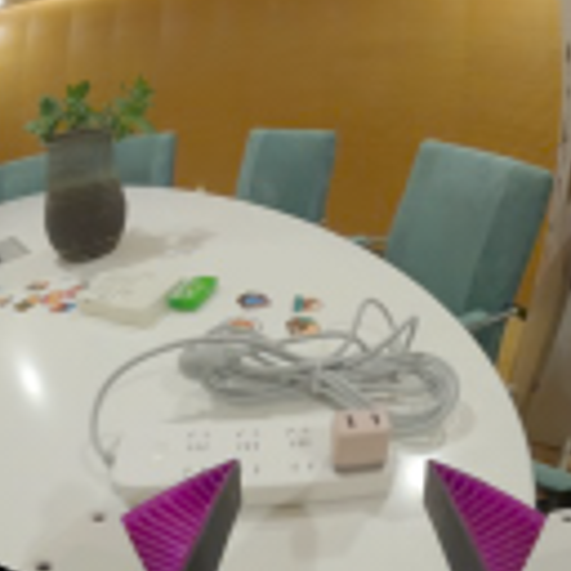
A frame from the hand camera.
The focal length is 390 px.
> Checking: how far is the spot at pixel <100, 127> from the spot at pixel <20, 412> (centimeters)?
60
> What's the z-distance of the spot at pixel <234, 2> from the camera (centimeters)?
259
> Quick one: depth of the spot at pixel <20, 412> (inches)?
14
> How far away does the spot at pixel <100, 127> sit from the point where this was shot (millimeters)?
708
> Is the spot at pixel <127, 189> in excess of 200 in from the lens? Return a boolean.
False
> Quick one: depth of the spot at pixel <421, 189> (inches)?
44
